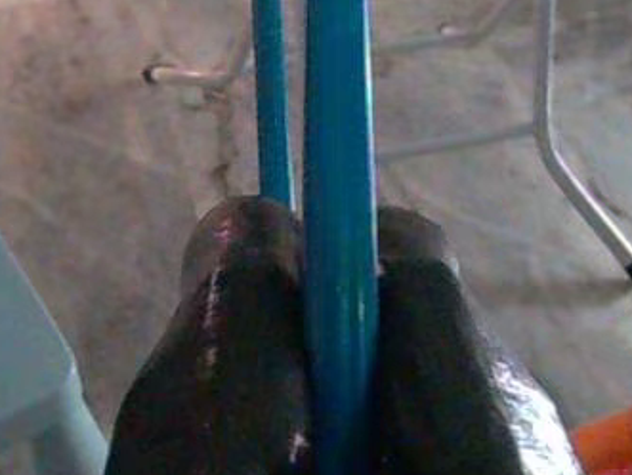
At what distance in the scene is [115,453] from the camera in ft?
0.197

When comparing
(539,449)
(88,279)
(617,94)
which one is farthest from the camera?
(617,94)

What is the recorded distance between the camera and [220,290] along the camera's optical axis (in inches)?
2.79

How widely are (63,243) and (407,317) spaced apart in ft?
3.143

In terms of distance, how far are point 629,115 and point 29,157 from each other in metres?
0.947

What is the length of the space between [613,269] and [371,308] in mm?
1061

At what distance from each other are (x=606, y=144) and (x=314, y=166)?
125.0 centimetres

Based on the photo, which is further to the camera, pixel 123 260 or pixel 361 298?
pixel 123 260

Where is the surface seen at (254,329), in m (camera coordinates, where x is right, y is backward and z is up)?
(-0.005, -0.066, -0.008)

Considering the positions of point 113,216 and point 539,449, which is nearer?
point 539,449

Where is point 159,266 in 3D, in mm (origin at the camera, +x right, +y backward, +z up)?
(-198, -961, -36)

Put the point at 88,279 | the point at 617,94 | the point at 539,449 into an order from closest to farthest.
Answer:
the point at 539,449 < the point at 88,279 < the point at 617,94

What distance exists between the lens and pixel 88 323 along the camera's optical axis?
896 mm

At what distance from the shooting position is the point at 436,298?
0.231 feet

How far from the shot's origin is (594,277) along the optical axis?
1.044 meters

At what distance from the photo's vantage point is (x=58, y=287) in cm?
92.3

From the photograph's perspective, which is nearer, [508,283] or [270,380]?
[270,380]

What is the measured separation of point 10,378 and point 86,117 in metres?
0.663

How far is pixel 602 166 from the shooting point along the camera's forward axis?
119.3cm

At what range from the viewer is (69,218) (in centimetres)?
99.4

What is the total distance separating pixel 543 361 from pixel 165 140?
0.596m

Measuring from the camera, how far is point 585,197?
3.384ft

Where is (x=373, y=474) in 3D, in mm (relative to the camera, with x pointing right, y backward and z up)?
(5, -65, -19)
